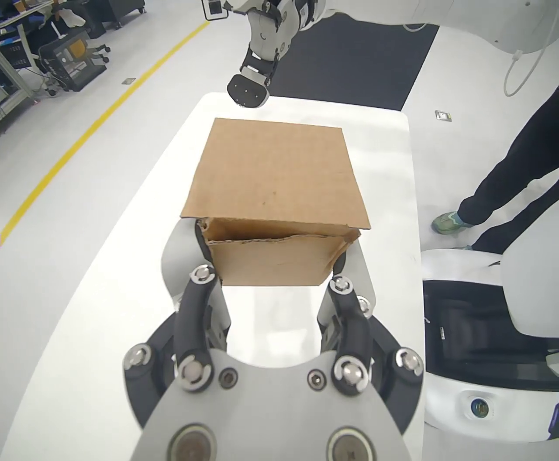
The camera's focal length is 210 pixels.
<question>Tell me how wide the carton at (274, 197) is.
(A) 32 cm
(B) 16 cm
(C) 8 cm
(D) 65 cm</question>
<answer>C</answer>
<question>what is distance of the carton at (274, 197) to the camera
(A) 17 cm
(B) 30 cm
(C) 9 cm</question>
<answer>C</answer>
